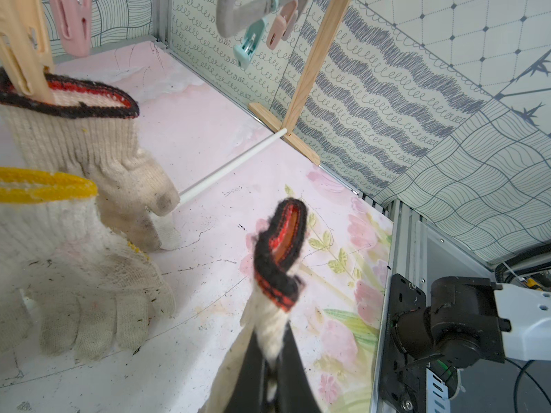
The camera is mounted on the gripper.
Q: If I drew a straight line from the yellow cuff seen at (x=24, y=186) to the cream glove seen at (x=269, y=321), how long would it be (centimeters)? Format: JSON
A: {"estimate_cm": 12.8}
Q: If I drew a straight line from pixel (x=265, y=378) to the black-and-red cuff seen at (x=63, y=103), how long would it be (centimeters)? Format: JSON
A: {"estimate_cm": 16.9}
Q: If I drew a straight line from pixel (x=163, y=367) to pixel (x=319, y=313), how long would it be (centimeters)? Format: JSON
A: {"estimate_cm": 21.5}
Q: If I drew a straight line from pixel (x=371, y=185) to pixel (x=394, y=133), how long would it be (centimeters)? Format: JSON
A: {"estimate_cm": 14.2}
Q: If I drew a straight line from pixel (x=445, y=80) to pixel (x=323, y=77), how long would it be (centimeters)? Format: JSON
A: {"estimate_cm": 22.2}
Q: Quick one: the yellow cuff seen at (x=24, y=186) nearer the lens than the cream glove seen at (x=269, y=321)? Format: JSON
A: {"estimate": false}
Q: Which lies at a shorter distance from the camera: pixel (x=265, y=378) or the black-and-red cuff seen at (x=63, y=103)? Format: JSON
A: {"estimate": "pixel (x=265, y=378)"}
